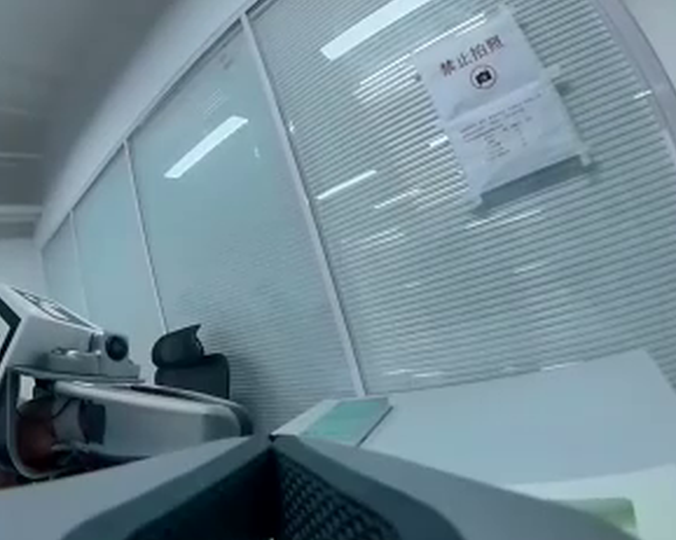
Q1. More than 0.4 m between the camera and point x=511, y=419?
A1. yep

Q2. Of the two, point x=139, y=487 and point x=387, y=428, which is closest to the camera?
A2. point x=139, y=487

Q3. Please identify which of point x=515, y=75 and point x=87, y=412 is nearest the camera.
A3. point x=87, y=412

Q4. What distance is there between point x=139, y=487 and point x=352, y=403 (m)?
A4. 1.068 m

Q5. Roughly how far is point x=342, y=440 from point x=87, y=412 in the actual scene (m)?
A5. 0.770 m

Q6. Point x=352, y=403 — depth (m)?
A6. 1.071 m

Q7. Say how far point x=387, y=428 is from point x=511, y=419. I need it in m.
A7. 0.304 m

